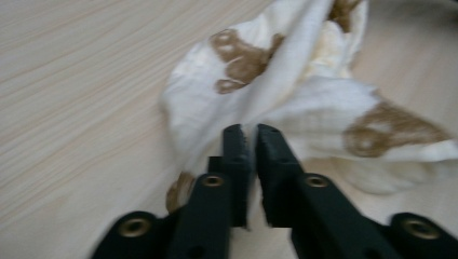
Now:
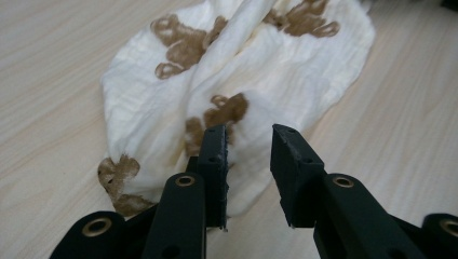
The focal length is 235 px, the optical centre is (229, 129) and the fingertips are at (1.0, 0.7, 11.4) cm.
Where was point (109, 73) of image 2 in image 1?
[170, 91]
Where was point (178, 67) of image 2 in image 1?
[239, 83]
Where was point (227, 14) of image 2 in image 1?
[284, 31]
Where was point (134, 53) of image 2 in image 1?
[192, 68]
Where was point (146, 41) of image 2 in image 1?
[204, 56]
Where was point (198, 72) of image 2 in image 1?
[264, 90]
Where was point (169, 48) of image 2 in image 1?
[227, 63]
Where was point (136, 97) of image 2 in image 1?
[199, 113]
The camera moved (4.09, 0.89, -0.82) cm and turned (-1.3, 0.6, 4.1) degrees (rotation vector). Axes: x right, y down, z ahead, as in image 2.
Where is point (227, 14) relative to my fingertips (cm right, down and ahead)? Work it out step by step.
Same point in image 1: (284, 31)
Lens distortion: small
Without the rotation = (284, 31) rotated by (1.3, -0.6, -4.1) degrees = (275, 21)
Parallax in x = 275 - 227 = 48 px
Pixels from centre = 275 - 229 = 46 px
Depth = (focal length * move right - pixels from centre * move ahead) / parallax = (235 * 4.09 - 46 * (-0.82)) / 48 = (961.15 - (-37.72)) / 48 = 998.87 / 48 = 20.8 cm
Right of the camera = (x - centre x) * depth / focal length = (227 - 229) * 20.8 / 235 = -0.2 cm
Down from the camera = (y - centre y) * depth / focal length = (14 - 129) * 20.8 / 235 = -10.2 cm
Offset = (right, down, depth) - fingertips = (-0.2, -10.2, 20.8) - (1.0, 0.7, 11.4) = (-1.2, -10.9, 9.4) cm
Is that point where the fingertips would close? no
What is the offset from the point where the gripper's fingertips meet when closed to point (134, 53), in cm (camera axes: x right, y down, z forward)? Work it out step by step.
Same point in image 1: (192, 68)
Lens distortion: small
Without the rotation = (192, 68) rotated by (1.3, -0.6, -4.1) degrees = (185, 65)
Parallax in x = 185 - 134 = 51 px
Pixels from centre = 185 - 229 = -44 px
Depth = (focal length * move right - pixels from centre * move ahead) / parallax = (235 * 4.09 - (-44) * (-0.82)) / 51 = (961.15 - 36.08) / 51 = 925.07 / 51 = 18.1 cm
Right of the camera = (x - centre x) * depth / focal length = (134 - 229) * 18.1 / 235 = -7.3 cm
Down from the camera = (y - centre y) * depth / focal length = (53 - 129) * 18.1 / 235 = -5.9 cm
Offset = (right, down, depth) - fingertips = (-7.3, -5.9, 18.1) - (1.0, 0.7, 11.4) = (-8.3, -6.6, 6.7) cm
Is that point where the fingertips would close? no
